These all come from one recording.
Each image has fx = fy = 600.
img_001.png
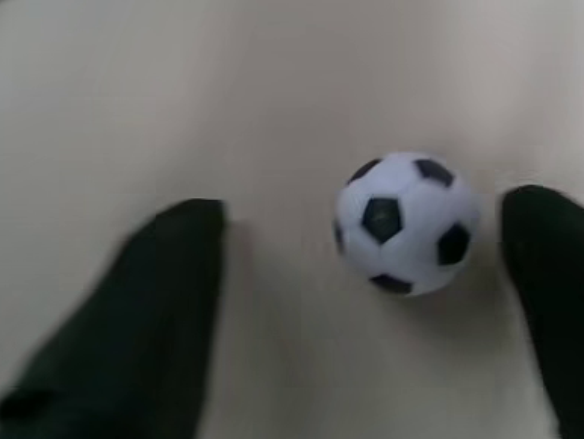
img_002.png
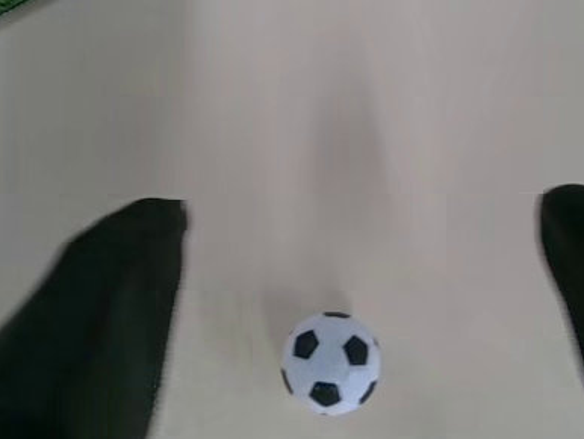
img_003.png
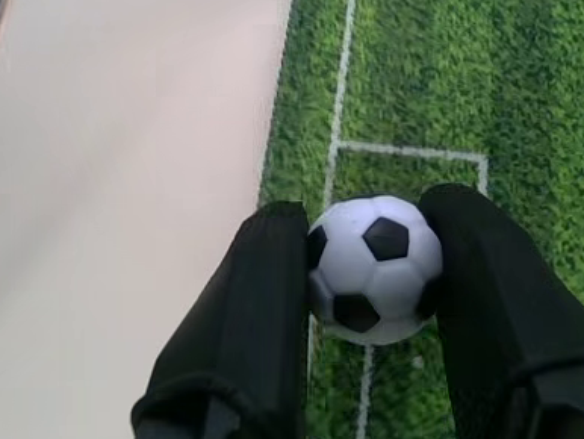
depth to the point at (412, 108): 12.9 cm
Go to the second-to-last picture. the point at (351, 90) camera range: 19.2 cm
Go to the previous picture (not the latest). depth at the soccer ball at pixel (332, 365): 13.9 cm
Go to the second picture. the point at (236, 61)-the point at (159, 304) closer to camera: the point at (159, 304)
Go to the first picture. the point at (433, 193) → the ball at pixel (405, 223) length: 0.7 cm
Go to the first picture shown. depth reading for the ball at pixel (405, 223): 9.2 cm
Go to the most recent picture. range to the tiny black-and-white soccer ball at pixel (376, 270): 8.4 cm
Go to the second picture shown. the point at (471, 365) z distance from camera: 15.8 cm
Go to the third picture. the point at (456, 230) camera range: 8.3 cm
